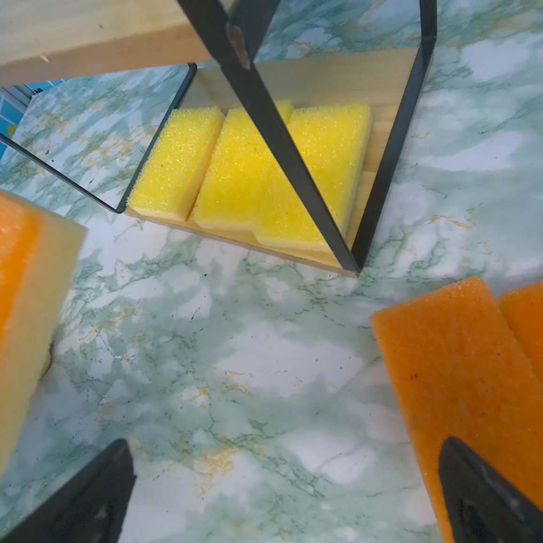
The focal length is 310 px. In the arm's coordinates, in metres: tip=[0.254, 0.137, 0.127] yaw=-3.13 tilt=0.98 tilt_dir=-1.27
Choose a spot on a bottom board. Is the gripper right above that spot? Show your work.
Bottom board: pixel (321, 78)
Going straight down, the gripper lands at: (356, 446)
Error right in the picture ≈ 0.000 m
Error up in the picture ≈ 0.298 m
Picture right, in the arm's axes = (cos(yaw), sin(yaw)) = (cos(-3.13), sin(-3.13)) = (-1.000, -0.012)
Picture up, in the arm's axes = (-sin(yaw), cos(yaw)) = (0.012, -1.000)
Move = error right × picture right + error up × picture up = 0.000 × (-1.000, -0.012) + 0.298 × (0.012, -1.000) = (0.004, -0.298) m
Goal = tip + move = (0.254, 0.137) + (0.004, -0.298) = (0.258, -0.161) m
Distance to move = √(0.004² + (-0.298)²) = 0.298 m
Lined up (within 0.02 m)? 0.298 ≥ 0.02, so no
